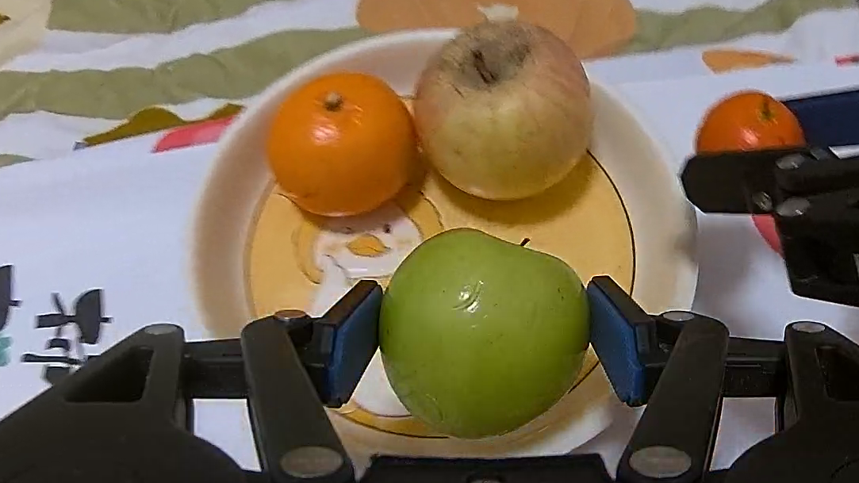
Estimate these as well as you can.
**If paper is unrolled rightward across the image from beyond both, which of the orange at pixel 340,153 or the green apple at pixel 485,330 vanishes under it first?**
the orange

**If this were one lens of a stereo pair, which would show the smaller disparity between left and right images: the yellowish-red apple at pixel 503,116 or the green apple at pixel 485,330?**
the yellowish-red apple

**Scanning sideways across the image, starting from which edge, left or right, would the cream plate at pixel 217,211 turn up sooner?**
left

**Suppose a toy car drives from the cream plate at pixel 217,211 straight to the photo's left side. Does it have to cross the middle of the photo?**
no

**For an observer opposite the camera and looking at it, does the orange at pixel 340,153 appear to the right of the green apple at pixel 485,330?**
yes

